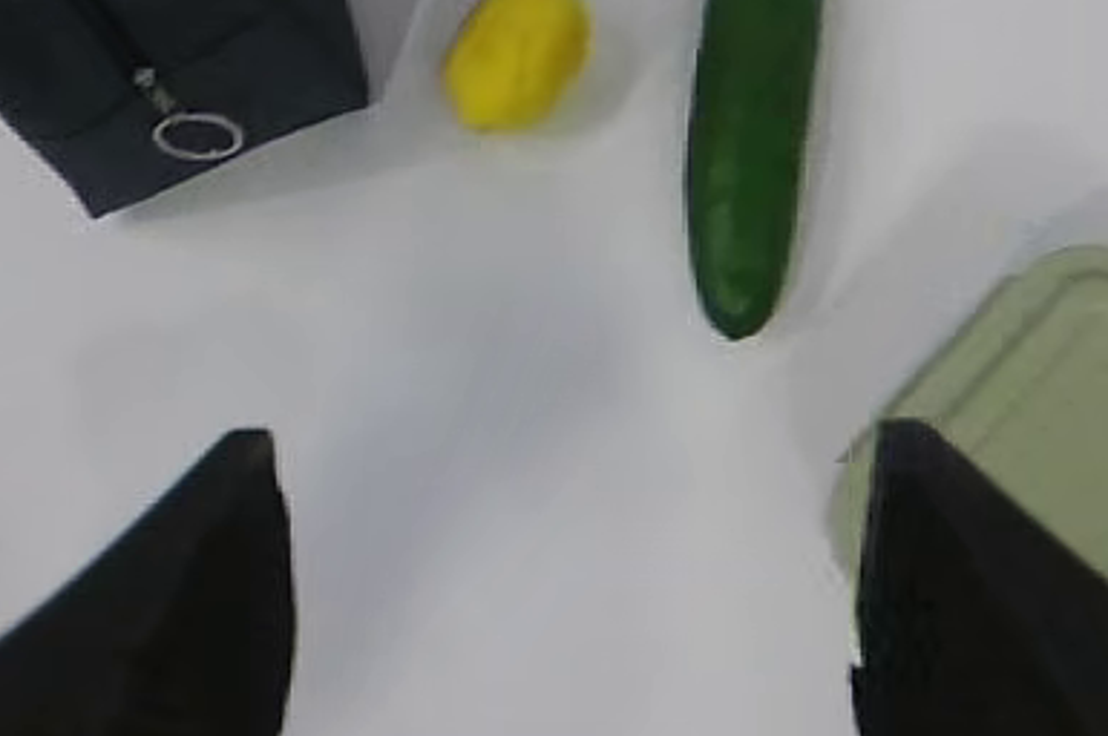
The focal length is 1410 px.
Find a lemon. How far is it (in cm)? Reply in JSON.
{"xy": [525, 41], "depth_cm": 52.0}
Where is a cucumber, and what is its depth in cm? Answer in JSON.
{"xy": [755, 76], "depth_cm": 50.3}
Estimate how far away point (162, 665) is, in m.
0.09
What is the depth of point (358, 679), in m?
0.49
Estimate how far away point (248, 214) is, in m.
0.56
